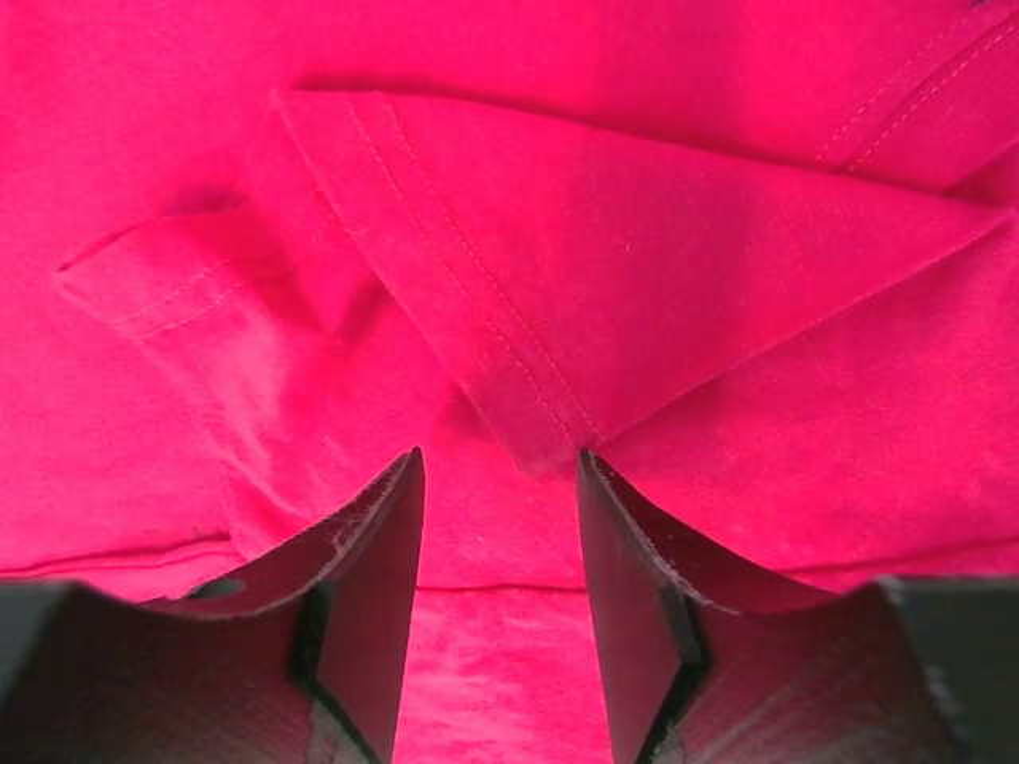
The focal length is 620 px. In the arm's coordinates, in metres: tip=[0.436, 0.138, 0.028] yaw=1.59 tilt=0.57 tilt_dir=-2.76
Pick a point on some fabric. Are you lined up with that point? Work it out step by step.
Fabric: at (698, 242)
Going straight down, the gripper lands at: (507, 453)
Offset right in the picture ≈ 0.041 m
Offset up in the picture ≈ 0.054 m
Picture right, in the arm's axes = (cos(yaw), sin(yaw)) = (cos(1.59), sin(1.59)) = (-0.019, 1.000)
Picture up, in the arm's axes = (-sin(yaw), cos(yaw)) = (-1.000, -0.019)
Move = offset right × picture right + offset up × picture up = 0.041 × (-0.019, 1.000) + 0.054 × (-1.000, -0.019) = (-0.055, 0.040) m
Goal = tip + move = (0.436, 0.138) + (-0.055, 0.040) = (0.381, 0.178) m
Length of the move = √((-0.055)² + 0.040²) = 0.068 m
Lined up (within 0.02 m)? 0.068 ≥ 0.02, so no
